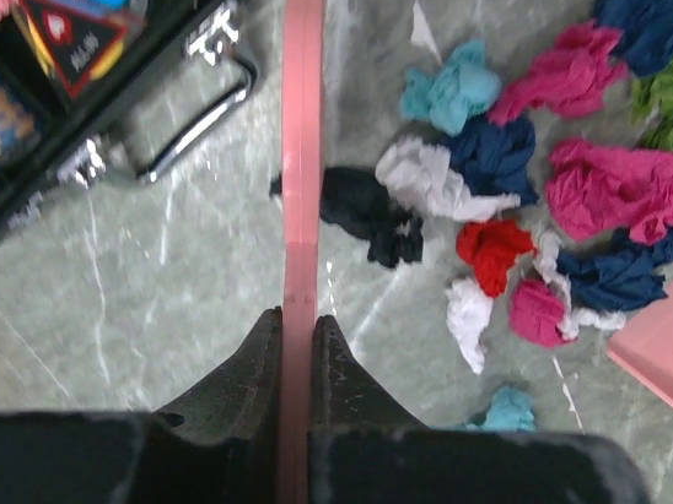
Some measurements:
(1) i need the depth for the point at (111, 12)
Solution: Somewhere near 9.8 in.
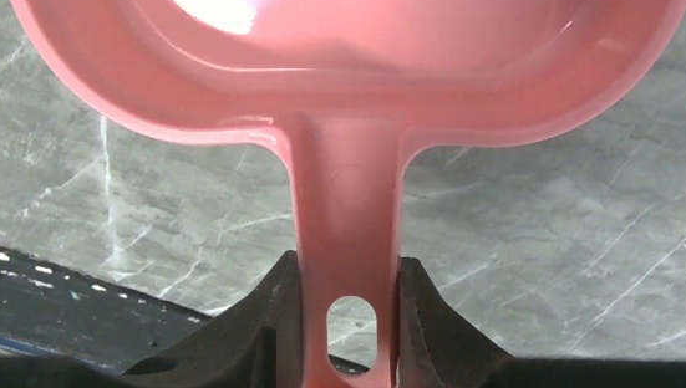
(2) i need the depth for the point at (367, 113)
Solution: Somewhere near 4.9 in.
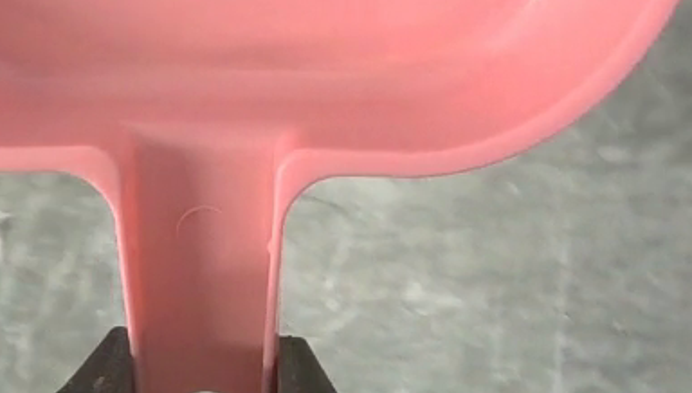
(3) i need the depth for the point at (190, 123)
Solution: Somewhere near 4.9 in.
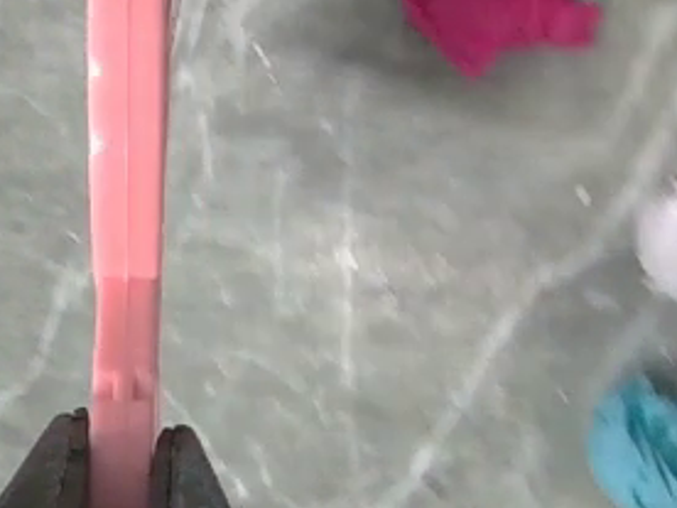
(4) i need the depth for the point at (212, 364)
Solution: Somewhere near 13.9 in.
